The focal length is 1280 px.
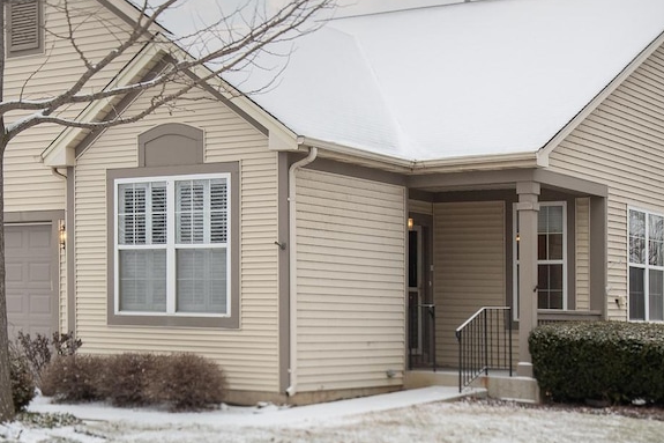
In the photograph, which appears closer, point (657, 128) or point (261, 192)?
point (261, 192)

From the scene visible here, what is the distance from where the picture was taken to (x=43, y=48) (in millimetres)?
17933

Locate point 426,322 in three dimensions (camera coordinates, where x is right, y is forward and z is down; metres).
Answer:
(1.43, 19.44, 1.51)

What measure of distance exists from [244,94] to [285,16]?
6.07ft

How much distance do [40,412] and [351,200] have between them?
495 centimetres

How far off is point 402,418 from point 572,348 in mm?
3004

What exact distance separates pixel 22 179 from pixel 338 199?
4.89 m

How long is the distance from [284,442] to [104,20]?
25.0ft

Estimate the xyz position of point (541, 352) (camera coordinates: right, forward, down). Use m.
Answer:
(2.59, 16.02, 1.61)

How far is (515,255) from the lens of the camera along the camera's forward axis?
62.6 ft

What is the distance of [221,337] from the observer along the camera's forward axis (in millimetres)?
15842

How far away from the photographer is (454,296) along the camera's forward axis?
1966 centimetres

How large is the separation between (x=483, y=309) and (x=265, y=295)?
3.54 metres

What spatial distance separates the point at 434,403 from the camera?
50.6ft

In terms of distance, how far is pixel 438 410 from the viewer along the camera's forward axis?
14713 mm

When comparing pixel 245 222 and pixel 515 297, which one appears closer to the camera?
pixel 245 222

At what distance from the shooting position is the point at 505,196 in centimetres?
1918

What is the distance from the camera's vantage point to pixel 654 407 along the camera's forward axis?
15684mm

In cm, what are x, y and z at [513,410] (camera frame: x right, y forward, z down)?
(211, 1510, 219)

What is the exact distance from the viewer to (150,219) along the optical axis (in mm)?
16508

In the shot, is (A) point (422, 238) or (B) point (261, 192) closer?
(B) point (261, 192)
